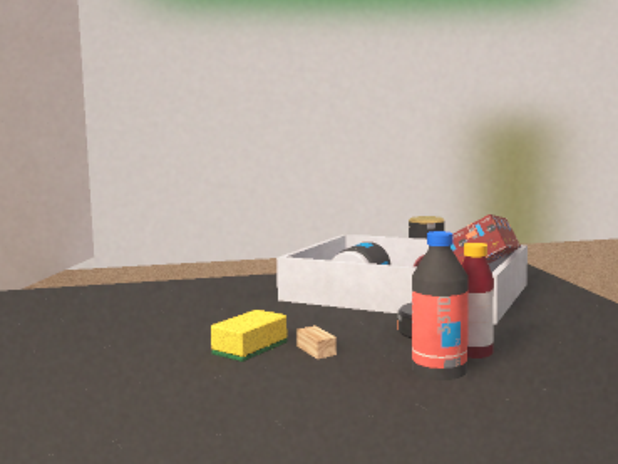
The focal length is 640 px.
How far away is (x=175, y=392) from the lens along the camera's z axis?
74.7 centimetres

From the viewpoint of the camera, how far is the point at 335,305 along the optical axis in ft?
3.491

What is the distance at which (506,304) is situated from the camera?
0.997 meters

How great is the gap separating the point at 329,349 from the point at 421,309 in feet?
0.507

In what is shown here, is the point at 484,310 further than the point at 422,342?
Yes

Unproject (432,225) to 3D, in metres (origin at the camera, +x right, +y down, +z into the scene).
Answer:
(0.246, -0.011, 1.246)

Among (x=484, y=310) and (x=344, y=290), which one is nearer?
(x=484, y=310)

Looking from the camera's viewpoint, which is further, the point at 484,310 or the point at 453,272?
the point at 484,310

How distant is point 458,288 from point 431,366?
0.316 ft

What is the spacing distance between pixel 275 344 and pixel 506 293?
381 mm

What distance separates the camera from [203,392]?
29.24 inches

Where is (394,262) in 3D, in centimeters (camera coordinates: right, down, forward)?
(17.2, 6.2, 127.2)

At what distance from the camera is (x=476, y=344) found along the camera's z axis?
2.621ft

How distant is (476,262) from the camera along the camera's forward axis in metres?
0.791

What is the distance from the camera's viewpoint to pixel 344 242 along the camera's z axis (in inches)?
51.60

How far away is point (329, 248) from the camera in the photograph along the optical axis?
1253 millimetres

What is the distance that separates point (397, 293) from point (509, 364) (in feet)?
0.862
